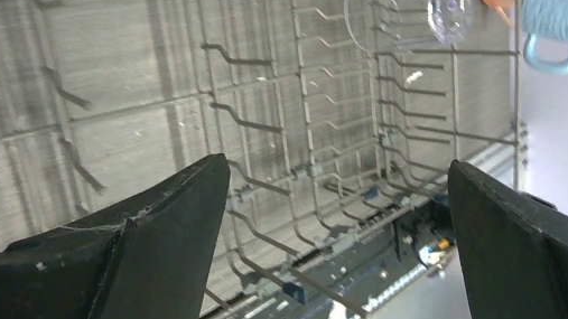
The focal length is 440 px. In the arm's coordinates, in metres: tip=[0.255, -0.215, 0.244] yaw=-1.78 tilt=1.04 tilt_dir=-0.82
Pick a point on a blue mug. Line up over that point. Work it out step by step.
Blue mug: pixel (558, 13)
Going straight down, the gripper lands at: (111, 112)
Gap right in the picture ~ 0.419 m
Gap up in the picture ~ 0.099 m
Picture right, in the arm's axes = (cos(yaw), sin(yaw)) = (cos(-1.78), sin(-1.78)) = (-0.208, -0.978)
Picture up, in the arm's axes = (-sin(yaw), cos(yaw)) = (0.978, -0.208)
Move = gap right * picture right + gap up * picture up = 0.419 * (-0.208, -0.978) + 0.099 * (0.978, -0.208) = (0.010, -0.430) m
Target = tip + move = (0.255, -0.215) + (0.010, -0.430) = (0.265, -0.645) m
Length of the move = sqrt(0.010**2 + (-0.430)**2) = 0.430 m
Lined up before moving (within 0.02 m)? 0.430 >= 0.02, so no
